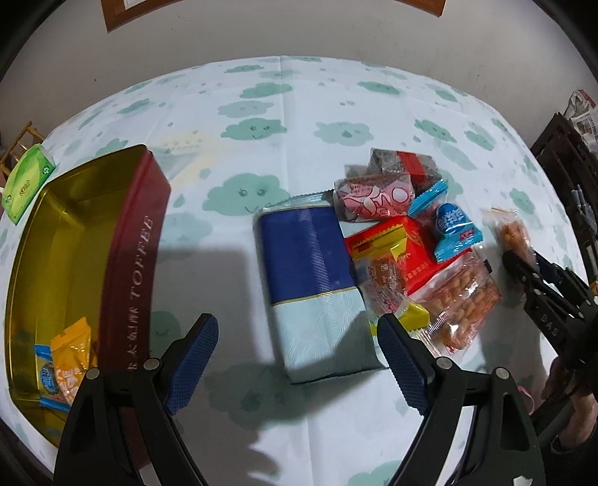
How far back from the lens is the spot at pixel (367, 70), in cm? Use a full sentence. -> Relative to the camera, the spot at pixel (367, 70) sits at a depth of 32cm.
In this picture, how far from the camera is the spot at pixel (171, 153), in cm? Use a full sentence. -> Along the camera's viewing axis, the spot at pixel (171, 153) is 20cm out.
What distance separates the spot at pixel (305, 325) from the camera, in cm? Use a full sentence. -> The depth of the spot at pixel (305, 325) is 12cm.
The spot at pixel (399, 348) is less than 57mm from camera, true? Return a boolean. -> false
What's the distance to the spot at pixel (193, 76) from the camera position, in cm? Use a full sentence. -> Relative to the camera, the spot at pixel (193, 76) sits at a depth of 29cm.
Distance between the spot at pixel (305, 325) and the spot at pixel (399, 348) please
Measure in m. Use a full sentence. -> The 3D distance between the spot at pixel (305, 325) and the spot at pixel (399, 348) comes to 0.05m.
